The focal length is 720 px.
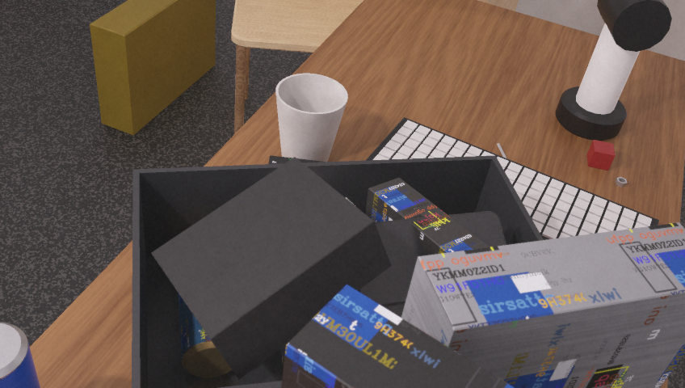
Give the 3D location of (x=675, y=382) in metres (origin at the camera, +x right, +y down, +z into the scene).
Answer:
(0.847, 0.480, 1.833)

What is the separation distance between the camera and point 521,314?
39.4cm

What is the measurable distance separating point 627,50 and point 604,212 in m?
0.23

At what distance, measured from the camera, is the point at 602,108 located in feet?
3.38

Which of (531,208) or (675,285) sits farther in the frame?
(531,208)

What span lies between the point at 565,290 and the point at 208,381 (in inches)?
14.82

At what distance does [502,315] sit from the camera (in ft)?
1.28

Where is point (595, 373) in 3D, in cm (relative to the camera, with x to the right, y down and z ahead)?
(16.2, 11.5, 46.1)

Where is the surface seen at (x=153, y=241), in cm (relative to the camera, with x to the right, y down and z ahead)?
(-19.8, 5.0, 75.8)

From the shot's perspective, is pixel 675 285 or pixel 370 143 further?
pixel 370 143

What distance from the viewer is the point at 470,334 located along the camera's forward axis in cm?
38.7

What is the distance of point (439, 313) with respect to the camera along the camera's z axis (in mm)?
397

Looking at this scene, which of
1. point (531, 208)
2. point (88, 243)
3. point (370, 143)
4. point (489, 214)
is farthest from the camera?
point (88, 243)

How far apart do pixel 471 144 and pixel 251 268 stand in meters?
0.49

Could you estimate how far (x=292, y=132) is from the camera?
87.5cm

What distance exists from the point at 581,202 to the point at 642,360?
1.520ft

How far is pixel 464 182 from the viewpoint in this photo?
2.608ft

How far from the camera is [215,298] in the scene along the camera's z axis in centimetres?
55.8

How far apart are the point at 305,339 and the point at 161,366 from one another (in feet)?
1.19

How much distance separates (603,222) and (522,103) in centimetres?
28.1

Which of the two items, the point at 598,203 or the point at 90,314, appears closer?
the point at 90,314

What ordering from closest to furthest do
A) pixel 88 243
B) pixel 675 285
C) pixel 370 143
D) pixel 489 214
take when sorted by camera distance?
pixel 675 285 → pixel 489 214 → pixel 370 143 → pixel 88 243

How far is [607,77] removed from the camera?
998mm
